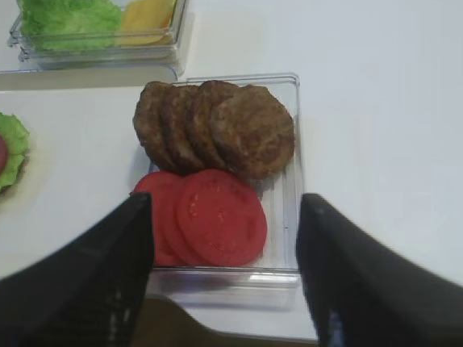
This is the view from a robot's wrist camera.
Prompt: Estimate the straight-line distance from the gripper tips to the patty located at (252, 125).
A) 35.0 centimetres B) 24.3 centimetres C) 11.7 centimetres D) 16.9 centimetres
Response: B

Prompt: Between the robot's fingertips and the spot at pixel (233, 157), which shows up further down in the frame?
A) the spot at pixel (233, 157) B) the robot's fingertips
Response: B

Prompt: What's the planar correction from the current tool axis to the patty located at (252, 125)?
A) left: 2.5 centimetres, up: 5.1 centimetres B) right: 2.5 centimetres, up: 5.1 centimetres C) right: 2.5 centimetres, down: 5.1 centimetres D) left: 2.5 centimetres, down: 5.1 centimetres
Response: C

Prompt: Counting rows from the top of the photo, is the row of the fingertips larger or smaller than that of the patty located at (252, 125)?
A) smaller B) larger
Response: B

